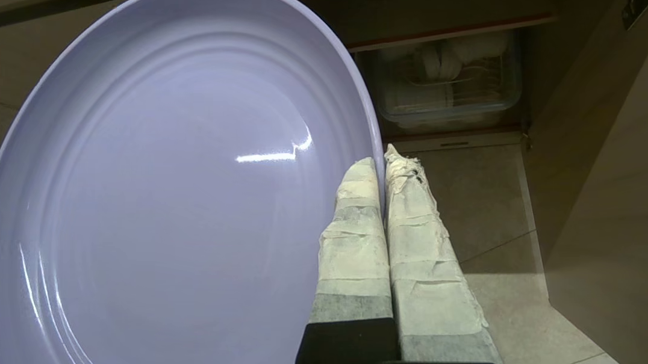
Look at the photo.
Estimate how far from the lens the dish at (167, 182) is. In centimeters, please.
About 18.2 cm from the camera.

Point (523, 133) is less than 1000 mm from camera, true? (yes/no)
yes

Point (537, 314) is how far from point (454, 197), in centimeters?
About 36.4 cm, straight-line.

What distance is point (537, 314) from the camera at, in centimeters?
The camera is 93.0 cm from point (537, 314).

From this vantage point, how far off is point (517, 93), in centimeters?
74.3 cm, roughly.

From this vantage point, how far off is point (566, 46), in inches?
The camera is 20.5 in from point (566, 46).

